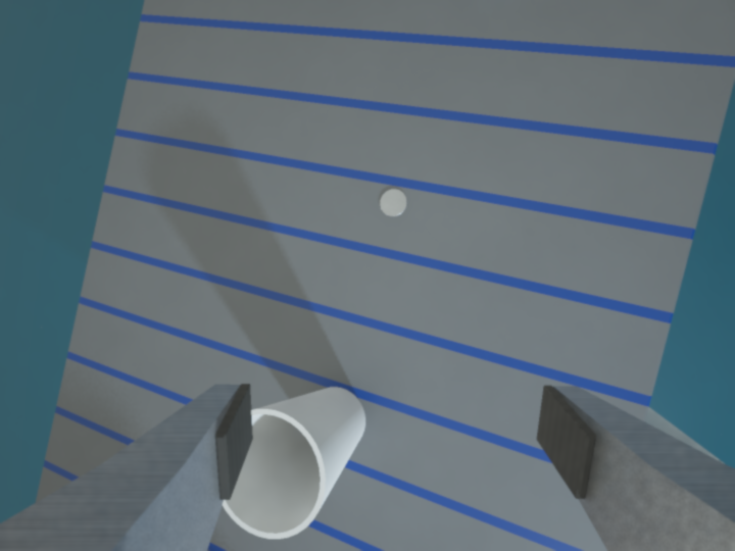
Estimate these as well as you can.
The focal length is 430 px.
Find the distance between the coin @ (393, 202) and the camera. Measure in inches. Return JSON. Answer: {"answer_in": 13.6}
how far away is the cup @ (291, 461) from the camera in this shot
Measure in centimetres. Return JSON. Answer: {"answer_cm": 31.5}
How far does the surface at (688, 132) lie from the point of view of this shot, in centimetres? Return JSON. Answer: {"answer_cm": 29.0}
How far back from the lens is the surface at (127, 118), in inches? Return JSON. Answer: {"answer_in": 16.9}
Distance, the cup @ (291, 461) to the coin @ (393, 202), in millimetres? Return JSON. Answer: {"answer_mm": 213}
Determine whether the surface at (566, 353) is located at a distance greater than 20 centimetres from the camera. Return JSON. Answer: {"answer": true}
